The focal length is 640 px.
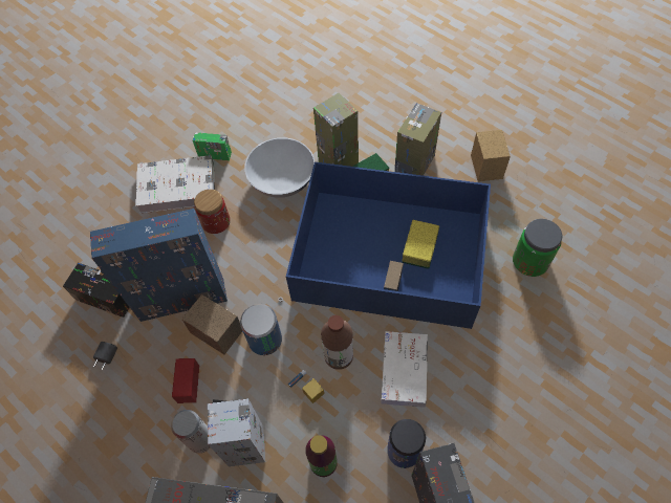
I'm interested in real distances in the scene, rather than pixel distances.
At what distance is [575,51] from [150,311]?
132.3cm

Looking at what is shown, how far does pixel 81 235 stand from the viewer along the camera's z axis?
1527mm

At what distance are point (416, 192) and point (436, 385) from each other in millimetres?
447

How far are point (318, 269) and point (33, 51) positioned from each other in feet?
3.645

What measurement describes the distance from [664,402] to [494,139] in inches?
26.65

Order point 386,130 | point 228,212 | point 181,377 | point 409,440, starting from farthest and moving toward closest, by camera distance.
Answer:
point 386,130 → point 228,212 → point 181,377 → point 409,440

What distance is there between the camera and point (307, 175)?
1561mm

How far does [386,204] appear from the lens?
5.032 ft

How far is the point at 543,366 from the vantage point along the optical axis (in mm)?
1326

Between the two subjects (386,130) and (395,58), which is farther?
(395,58)

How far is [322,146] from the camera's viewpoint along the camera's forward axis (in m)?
1.517

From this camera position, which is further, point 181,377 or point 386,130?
point 386,130

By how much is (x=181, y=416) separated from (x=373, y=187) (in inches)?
26.51

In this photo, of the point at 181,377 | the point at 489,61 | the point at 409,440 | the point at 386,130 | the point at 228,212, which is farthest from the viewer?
the point at 489,61

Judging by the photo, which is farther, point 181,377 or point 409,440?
point 181,377

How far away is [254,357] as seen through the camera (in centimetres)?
135.9

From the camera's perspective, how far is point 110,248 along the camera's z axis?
45.69 inches

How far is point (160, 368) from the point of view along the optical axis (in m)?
1.355

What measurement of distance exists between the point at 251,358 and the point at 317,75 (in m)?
0.826

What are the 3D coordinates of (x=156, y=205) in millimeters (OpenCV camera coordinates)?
(-432, -110, 1536)

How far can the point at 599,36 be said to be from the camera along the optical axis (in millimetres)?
1789

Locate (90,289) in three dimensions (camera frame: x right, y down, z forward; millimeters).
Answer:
(-528, 83, 1372)

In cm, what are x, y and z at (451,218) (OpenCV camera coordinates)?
(27.5, -7.8, 150.8)
